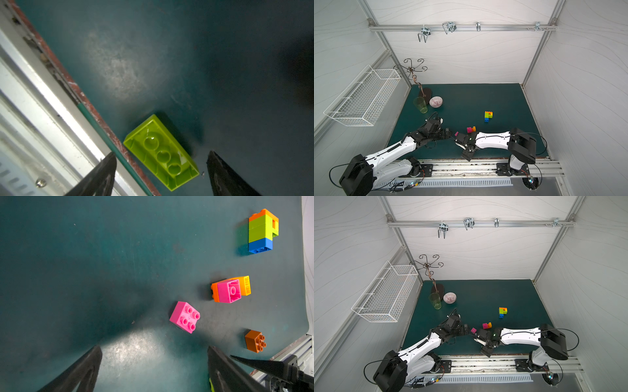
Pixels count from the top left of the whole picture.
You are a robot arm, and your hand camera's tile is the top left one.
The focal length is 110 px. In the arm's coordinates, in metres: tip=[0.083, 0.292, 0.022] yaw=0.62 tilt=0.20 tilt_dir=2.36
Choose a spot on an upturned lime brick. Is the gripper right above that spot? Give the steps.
Upturned lime brick: at (163, 156)
Going straight down, the gripper lands at: (161, 156)
Error right in the picture: about 0.001 m
Error up in the picture: about -0.002 m
Picture right, in the arm's axes = (cos(yaw), sin(yaw)) = (cos(0.62), sin(0.62)) = (0.814, 0.581)
Picture up, in the arm's axes = (-sin(yaw), cos(yaw)) = (-0.581, 0.814)
Move = error right * picture right + error up * picture up = 0.001 * (0.814, 0.581) + (-0.002) * (-0.581, 0.814) = (0.002, -0.001) m
Goal = tip + move = (0.083, 0.292) + (0.002, -0.001) = (0.085, 0.291) m
Length of the move = sqrt(0.002^2 + (-0.001)^2) = 0.002 m
Lined up (within 0.02 m)? 0.002 < 0.02, so yes
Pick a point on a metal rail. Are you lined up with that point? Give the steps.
Metal rail: at (51, 105)
Going straight down, the gripper lands at: (161, 156)
Error right in the picture: about -0.098 m
Error up in the picture: about 0.039 m
Picture right, in the arm's axes = (cos(yaw), sin(yaw)) = (cos(0.62), sin(0.62)) = (0.814, 0.581)
Picture up, in the arm's axes = (-sin(yaw), cos(yaw)) = (-0.581, 0.814)
Move = error right * picture right + error up * picture up = -0.098 * (0.814, 0.581) + 0.039 * (-0.581, 0.814) = (-0.102, -0.025) m
Goal = tip + move = (0.083, 0.292) + (-0.102, -0.025) = (-0.019, 0.267) m
Length of the move = sqrt((-0.102)^2 + (-0.025)^2) = 0.105 m
Lined up (within 0.02 m)? 0.105 >= 0.02, so no
